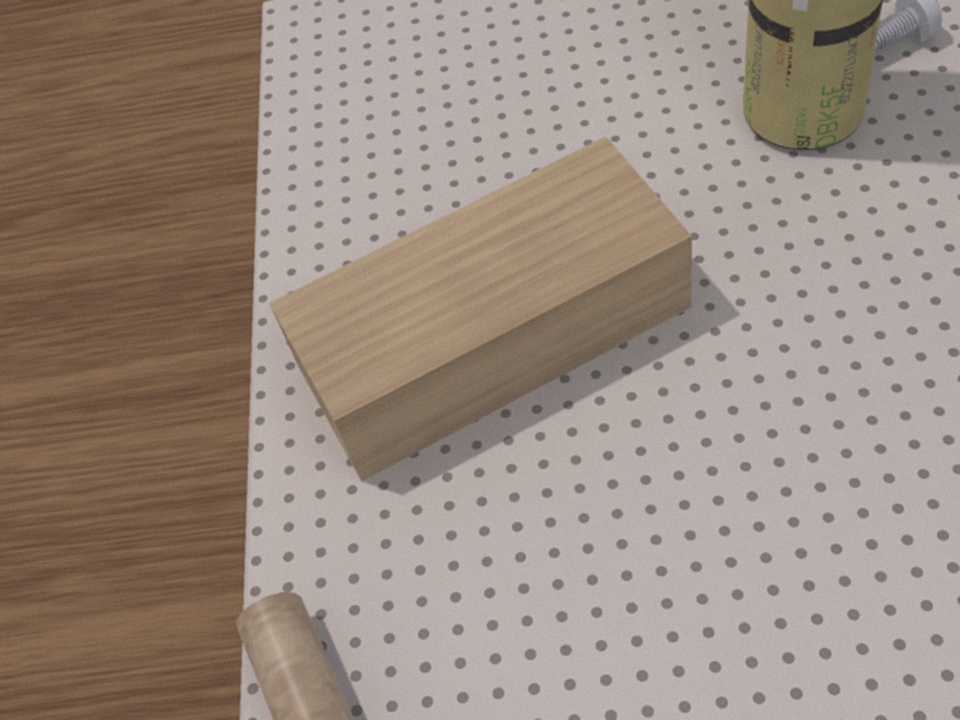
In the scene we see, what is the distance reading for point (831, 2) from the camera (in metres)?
0.48

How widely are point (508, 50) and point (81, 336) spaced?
1.01 metres

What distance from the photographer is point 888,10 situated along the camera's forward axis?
596mm

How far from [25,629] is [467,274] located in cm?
97.4

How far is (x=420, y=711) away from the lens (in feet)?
1.44

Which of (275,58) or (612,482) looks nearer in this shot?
(612,482)

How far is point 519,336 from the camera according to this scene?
472 millimetres

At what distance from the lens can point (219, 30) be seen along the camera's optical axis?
1.76 metres

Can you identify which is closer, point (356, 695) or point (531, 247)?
point (356, 695)

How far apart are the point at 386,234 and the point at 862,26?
0.22m

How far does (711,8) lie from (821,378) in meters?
0.22

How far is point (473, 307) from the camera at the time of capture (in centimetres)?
47.4

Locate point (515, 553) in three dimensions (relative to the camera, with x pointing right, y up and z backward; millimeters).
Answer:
(13, -71, -467)

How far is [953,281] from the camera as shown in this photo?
0.51 meters

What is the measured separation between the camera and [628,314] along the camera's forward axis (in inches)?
19.60

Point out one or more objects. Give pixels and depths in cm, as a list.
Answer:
- block (487, 304): 47.4 cm

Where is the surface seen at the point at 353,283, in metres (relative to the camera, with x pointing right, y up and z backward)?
(-0.049, 0.030, -0.489)
